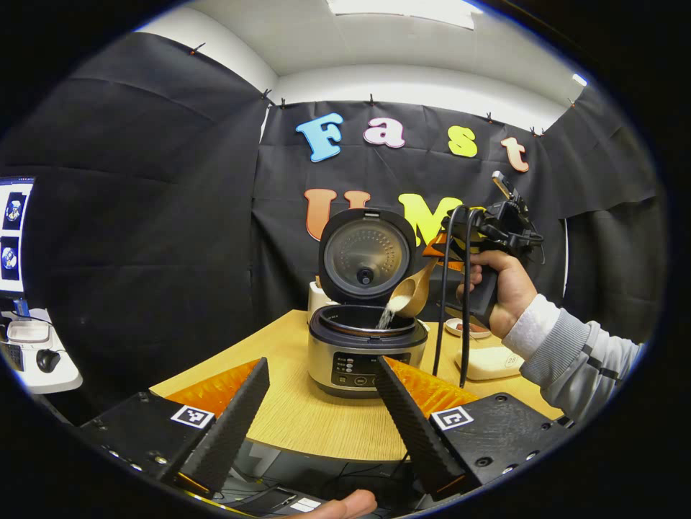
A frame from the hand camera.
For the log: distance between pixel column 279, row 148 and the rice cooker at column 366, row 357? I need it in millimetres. roughly 1213 millimetres
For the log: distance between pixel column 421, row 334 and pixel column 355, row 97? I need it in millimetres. roughly 1442 millimetres
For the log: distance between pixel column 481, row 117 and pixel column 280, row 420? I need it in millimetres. roughly 1801 millimetres
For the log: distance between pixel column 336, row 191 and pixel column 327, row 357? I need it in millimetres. roughly 951 millimetres
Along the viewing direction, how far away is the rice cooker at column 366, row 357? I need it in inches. roughly 12.9 inches
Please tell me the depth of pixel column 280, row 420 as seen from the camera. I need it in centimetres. roughly 25.9 centimetres
